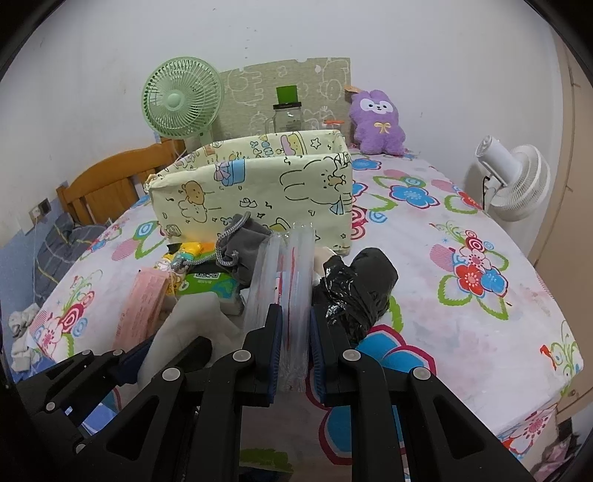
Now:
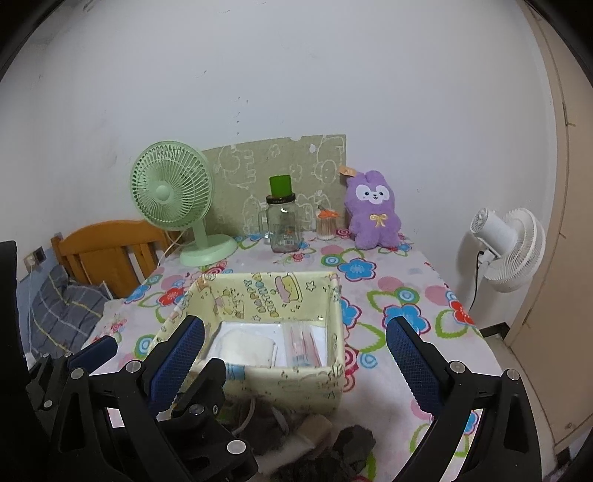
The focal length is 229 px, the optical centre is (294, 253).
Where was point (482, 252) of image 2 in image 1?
[488, 178]
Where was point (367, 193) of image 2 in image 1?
[371, 105]
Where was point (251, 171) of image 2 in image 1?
[259, 90]
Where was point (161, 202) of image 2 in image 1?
[171, 110]
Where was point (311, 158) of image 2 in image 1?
[317, 77]
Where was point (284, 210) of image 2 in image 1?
[290, 114]
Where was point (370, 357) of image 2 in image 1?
[378, 214]
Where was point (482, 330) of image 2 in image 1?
hidden
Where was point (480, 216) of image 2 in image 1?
[484, 142]
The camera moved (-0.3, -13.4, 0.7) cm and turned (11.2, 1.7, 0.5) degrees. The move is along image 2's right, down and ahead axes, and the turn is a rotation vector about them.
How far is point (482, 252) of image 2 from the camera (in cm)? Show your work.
Match in image 1: (488, 178)
Lens distortion: too large to triangulate
Estimated depth ≈ 54.0 cm
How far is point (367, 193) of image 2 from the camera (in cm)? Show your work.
Match in image 1: (371, 105)
Lens distortion: too large to triangulate
Estimated depth ≈ 54.9 cm
